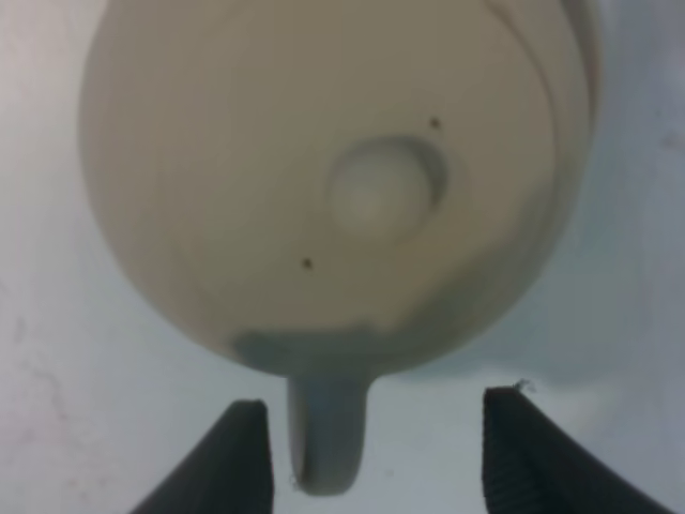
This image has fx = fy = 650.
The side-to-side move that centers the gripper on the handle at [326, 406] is 0.6cm left.
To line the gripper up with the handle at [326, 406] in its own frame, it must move 0.8cm up.
